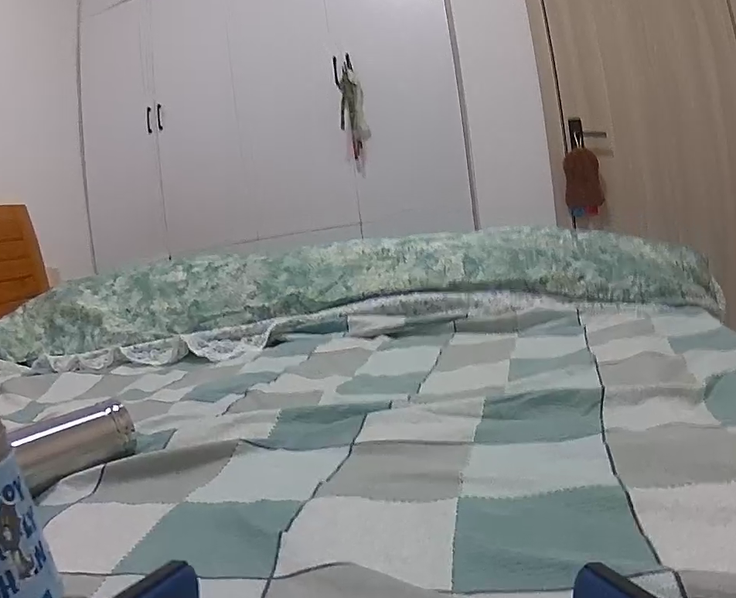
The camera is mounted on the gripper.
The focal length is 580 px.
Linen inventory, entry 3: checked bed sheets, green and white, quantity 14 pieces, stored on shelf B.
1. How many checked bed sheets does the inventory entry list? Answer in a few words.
14 pieces
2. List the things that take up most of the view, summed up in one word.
Bedding
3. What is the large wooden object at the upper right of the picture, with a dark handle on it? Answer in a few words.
a door
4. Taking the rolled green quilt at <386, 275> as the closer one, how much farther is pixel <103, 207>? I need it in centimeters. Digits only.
145
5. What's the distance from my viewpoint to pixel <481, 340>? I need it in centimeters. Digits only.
81
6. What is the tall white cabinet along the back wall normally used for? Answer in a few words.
storing clothes
